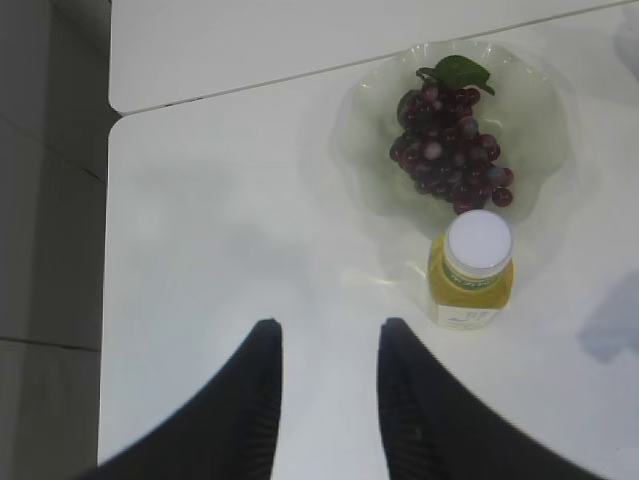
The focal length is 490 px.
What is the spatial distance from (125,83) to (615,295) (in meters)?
0.635

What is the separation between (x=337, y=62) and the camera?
0.615 m

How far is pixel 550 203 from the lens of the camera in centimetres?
50.5

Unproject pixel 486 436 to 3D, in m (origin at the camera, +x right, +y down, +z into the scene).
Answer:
(0.024, 0.031, 0.072)

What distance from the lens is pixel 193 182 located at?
600 millimetres

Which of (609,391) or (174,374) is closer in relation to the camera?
(609,391)

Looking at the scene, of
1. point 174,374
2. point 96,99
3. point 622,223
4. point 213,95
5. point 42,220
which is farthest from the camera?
point 96,99

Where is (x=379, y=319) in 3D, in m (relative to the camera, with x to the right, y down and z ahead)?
(0.061, 0.097, 0.501)

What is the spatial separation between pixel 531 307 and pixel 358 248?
7.02 inches

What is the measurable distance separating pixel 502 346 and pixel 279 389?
40.8 centimetres

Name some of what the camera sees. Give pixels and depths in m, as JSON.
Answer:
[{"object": "bottle", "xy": [474, 271], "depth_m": 0.303}]

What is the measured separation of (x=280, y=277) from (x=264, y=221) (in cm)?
7.0

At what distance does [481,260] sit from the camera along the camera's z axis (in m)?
0.298

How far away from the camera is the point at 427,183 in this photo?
47.9 centimetres

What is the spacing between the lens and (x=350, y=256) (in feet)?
1.732

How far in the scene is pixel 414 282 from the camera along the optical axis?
19.89 inches

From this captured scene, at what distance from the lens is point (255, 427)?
0.279ft

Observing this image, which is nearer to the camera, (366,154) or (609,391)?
(609,391)
